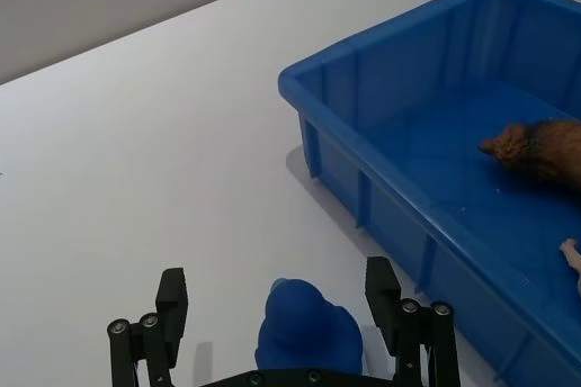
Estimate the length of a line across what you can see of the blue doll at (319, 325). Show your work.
True size ≈ 4.0 cm
Edge pixels: (262, 323), (360, 328)
Size in the image = √((360 - 262)² + (328 - 323)²) = 98 px
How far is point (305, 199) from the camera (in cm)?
26.5
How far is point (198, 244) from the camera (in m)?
0.251
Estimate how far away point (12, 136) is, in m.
0.345
